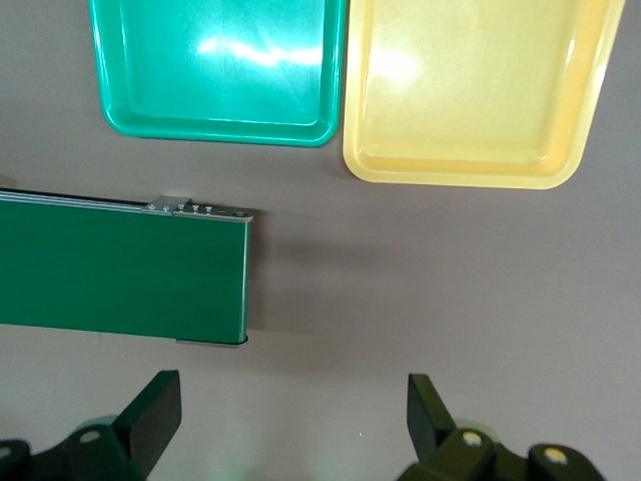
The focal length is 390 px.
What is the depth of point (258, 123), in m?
0.434
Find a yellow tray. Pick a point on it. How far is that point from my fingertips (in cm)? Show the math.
Where the fingertips would meet: pixel (297, 383), depth: about 16.4 cm
Yellow tray: pixel (473, 92), depth: about 42.4 cm
Forward = object depth - fingertip depth = 42.4 - 16.4 = 26.0 cm
Right of the fingertips: about 17.6 cm
Down from the fingertips: about -22.4 cm
Straight-line distance = sqrt(forward^2 + right^2 + down^2) = sqrt(26.0^2 + 17.6^2 + (-22.4)^2) = 38.6 cm
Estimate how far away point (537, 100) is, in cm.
42.8
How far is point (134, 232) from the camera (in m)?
0.409
